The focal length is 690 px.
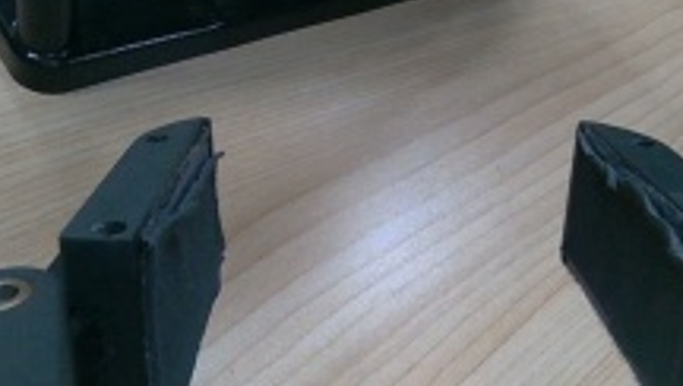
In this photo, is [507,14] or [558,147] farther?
[507,14]

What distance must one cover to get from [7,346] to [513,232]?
202 mm

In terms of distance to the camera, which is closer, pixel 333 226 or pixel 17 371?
pixel 17 371

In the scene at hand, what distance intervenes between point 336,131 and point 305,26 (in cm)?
5.0

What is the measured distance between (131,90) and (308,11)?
0.251 feet

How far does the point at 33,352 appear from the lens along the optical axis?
6.5 centimetres

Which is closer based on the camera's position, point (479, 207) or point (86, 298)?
point (86, 298)

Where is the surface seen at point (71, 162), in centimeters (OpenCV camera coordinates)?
(-7.9, -0.9, 20.1)

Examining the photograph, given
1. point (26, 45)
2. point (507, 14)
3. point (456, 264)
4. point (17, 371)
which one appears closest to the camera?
point (17, 371)

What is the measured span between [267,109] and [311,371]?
0.09 m

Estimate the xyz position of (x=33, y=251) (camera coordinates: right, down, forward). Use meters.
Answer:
(-0.082, 0.015, 0.183)

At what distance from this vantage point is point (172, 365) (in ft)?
0.28

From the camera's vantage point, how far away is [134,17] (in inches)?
8.88

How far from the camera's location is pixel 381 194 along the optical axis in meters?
0.23

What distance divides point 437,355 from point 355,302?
2.9 cm

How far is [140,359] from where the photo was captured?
0.08 meters

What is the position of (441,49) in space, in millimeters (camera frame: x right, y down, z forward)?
(42, -61, 289)

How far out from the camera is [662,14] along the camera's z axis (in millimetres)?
371

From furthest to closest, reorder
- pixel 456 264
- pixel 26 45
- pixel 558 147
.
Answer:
pixel 558 147, pixel 456 264, pixel 26 45

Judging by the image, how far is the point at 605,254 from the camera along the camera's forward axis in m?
0.10

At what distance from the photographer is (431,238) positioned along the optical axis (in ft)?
0.76

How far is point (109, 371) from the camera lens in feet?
0.26

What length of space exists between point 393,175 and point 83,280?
0.560 feet
